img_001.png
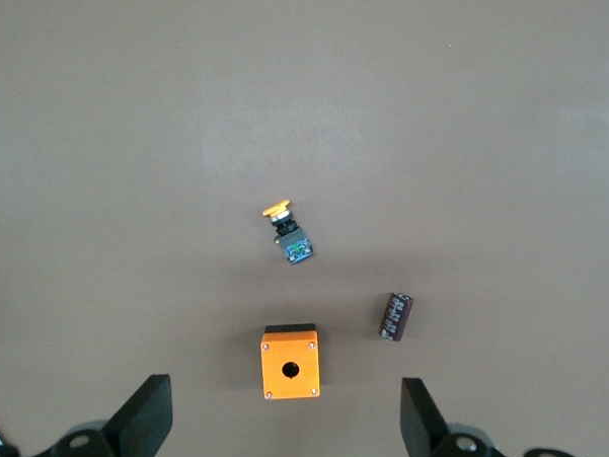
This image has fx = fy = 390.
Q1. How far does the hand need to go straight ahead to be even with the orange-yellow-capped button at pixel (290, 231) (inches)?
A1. About 13.9 in.

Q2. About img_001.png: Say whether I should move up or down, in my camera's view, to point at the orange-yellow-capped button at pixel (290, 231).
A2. Up.

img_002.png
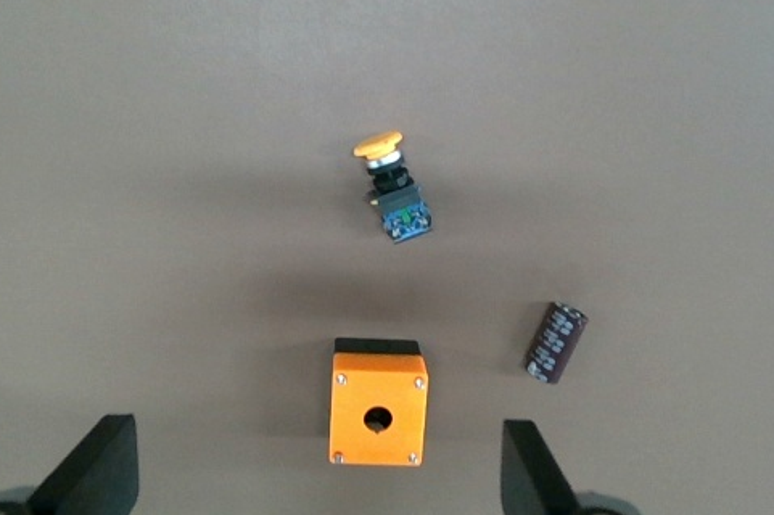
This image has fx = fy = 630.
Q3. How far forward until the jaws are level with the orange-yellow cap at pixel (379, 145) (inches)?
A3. 12.1 in or so.

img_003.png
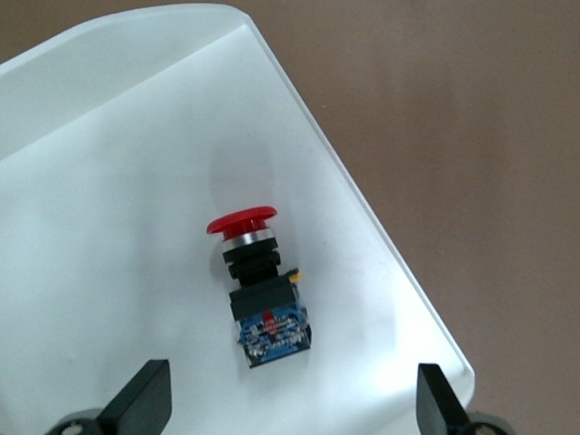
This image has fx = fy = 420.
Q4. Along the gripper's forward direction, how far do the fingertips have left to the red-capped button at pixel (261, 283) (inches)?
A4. 2.2 in more.

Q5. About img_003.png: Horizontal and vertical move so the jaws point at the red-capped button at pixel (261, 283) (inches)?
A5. I'd say 0.9 in to the left and 0.8 in up.

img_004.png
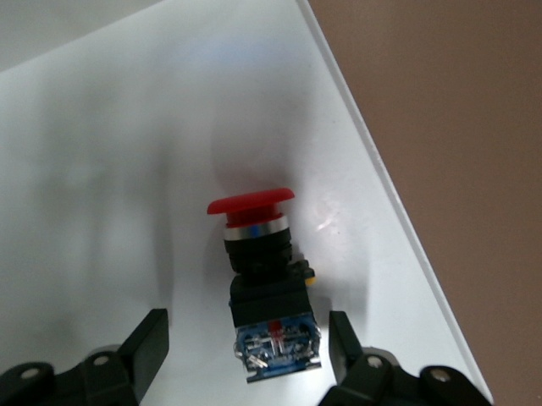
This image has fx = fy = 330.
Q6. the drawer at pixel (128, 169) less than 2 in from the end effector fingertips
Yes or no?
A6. No.

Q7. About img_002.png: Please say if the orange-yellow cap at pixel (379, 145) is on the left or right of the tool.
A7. Looks like right.

